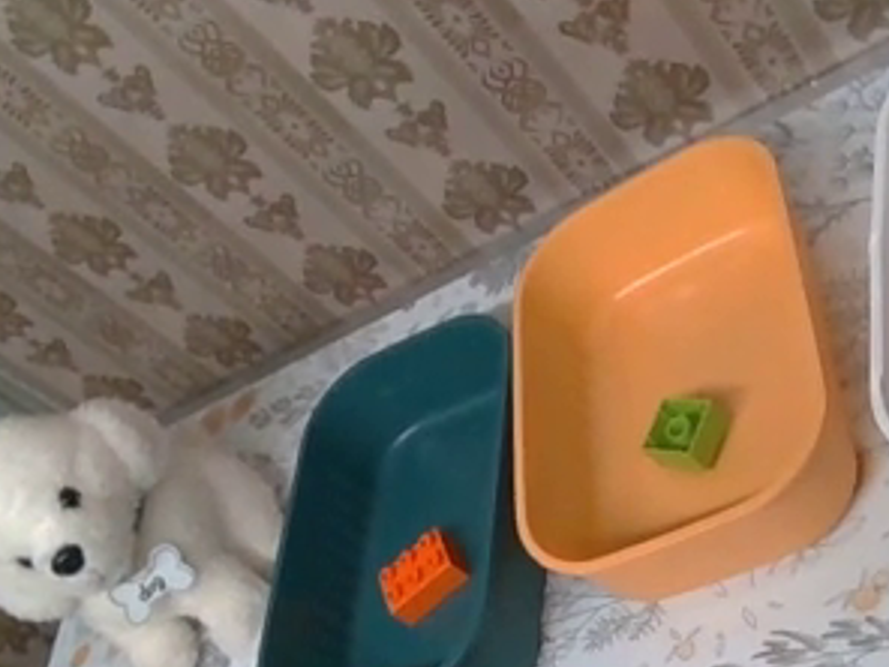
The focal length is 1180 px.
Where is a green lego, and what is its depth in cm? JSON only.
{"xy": [689, 428], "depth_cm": 59.6}
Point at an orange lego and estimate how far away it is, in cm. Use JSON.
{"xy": [421, 572], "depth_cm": 67.8}
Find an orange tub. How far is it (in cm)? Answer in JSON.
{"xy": [653, 301], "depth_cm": 69.0}
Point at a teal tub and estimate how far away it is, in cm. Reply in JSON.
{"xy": [367, 452], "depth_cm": 77.0}
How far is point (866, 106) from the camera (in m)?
0.66
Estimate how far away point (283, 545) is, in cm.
70.1
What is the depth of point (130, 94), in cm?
78.5
